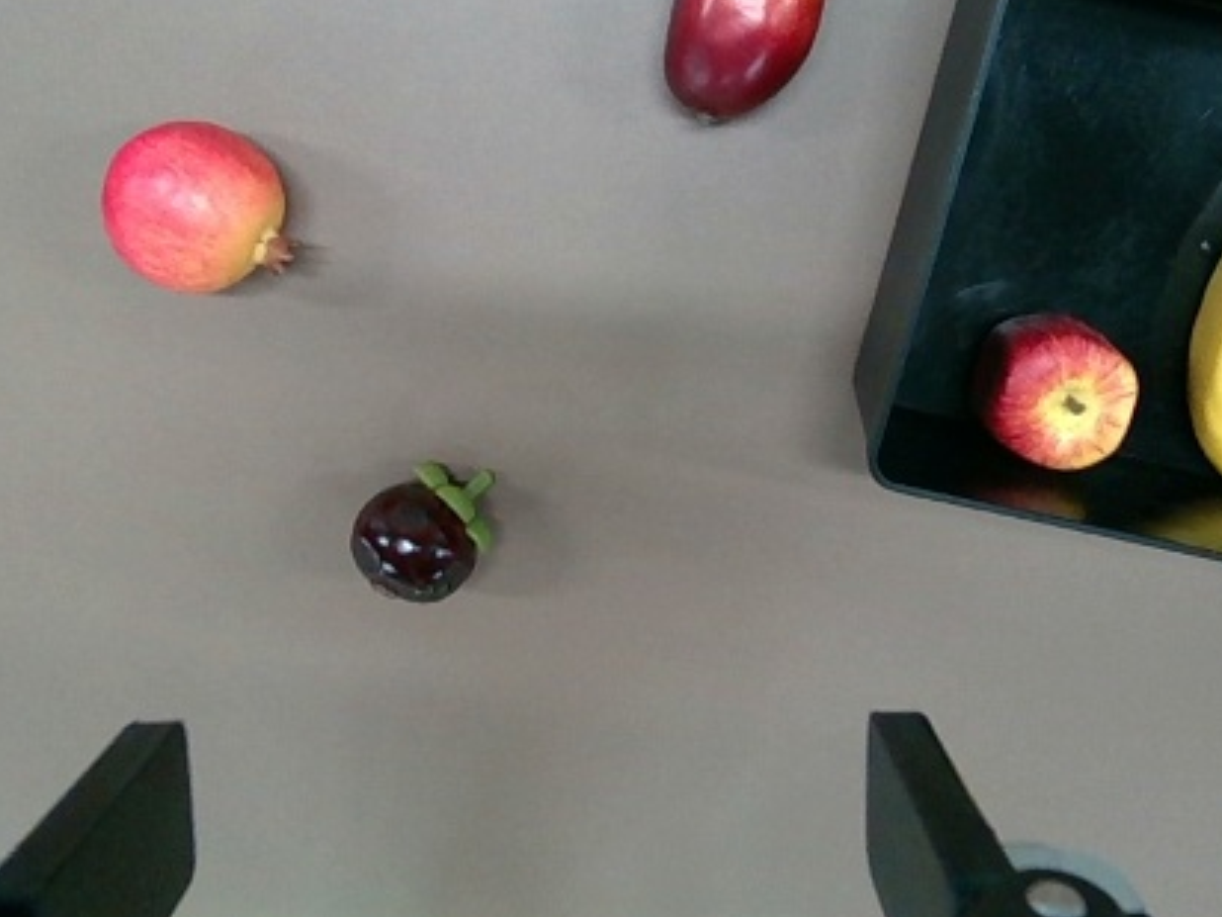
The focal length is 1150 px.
Does a 3 centimeters opening suffice to grasp the apple located at (1051, 387) across its width? (yes/no)
no
Please determine how far apart the box located at (1137, 66) and the apple located at (1051, 387) are. (Unit: cm)
16.0 centimeters
